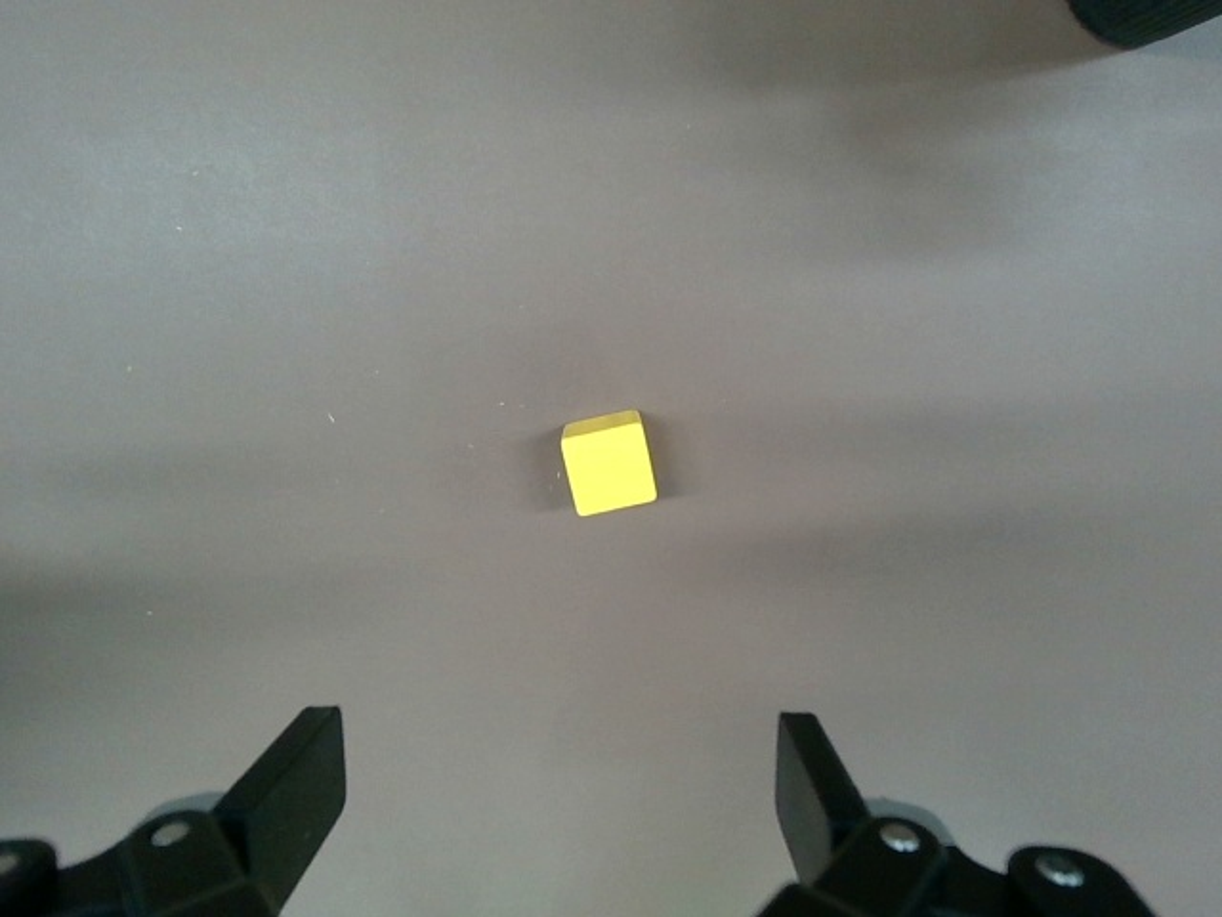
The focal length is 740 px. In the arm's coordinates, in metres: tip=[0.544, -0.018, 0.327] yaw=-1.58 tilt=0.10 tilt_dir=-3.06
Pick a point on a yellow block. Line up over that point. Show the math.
Yellow block: pixel (604, 447)
Spot straight below the gripper: (588, 462)
Offset right in the picture ≈ 0.010 m
Offset up in the picture ≈ 0.008 m
Picture right, in the arm's axes = (cos(yaw), sin(yaw)) = (cos(-1.58), sin(-1.58)) = (-0.009, -1.000)
Picture up, in the arm's axes = (-sin(yaw), cos(yaw)) = (1.000, -0.009)
Move = offset right × picture right + offset up × picture up = 0.010 × (-0.009, -1.000) + 0.008 × (1.000, -0.009) = (0.008, -0.010) m
Target = tip + move = (0.544, -0.018) + (0.008, -0.010) = (0.552, -0.028) m
Length of the move = √(0.008² + (-0.010)²) = 0.013 m
Lined up to begin with (within 0.02 m)? 0.013 < 0.02, so yes
